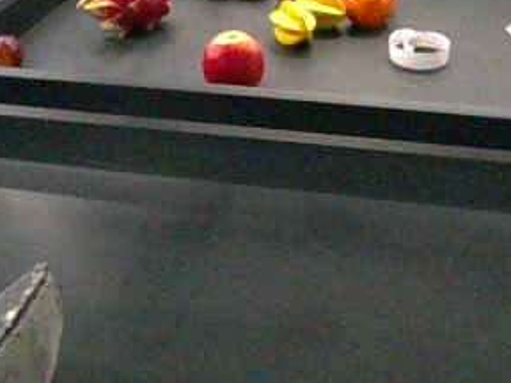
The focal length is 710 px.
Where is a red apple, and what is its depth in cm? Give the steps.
Location: (233, 54)
Edges: (203, 57), (263, 57)
Apparent size = 263 - 203 = 60 px
Real size: about 8.9 cm
Distance from the camera = focal length * real size / apparent size = 710 * 8.9 / 60 = 105.3 cm
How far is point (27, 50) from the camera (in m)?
1.164
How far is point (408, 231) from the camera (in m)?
0.768
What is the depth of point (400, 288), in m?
0.693
